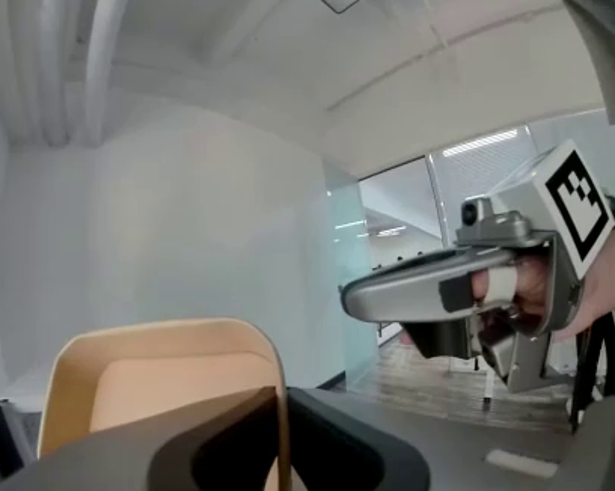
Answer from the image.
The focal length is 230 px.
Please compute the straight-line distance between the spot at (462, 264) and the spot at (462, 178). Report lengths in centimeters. It's about 277.3 cm.
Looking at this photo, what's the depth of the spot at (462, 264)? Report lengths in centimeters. Depth: 12.2 cm.
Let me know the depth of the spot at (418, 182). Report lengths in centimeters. 274.3 cm.
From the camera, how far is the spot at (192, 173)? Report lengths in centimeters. Around 138.6 cm.
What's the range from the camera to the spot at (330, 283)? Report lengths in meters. 2.158 m or so.
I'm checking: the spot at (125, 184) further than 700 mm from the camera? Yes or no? yes
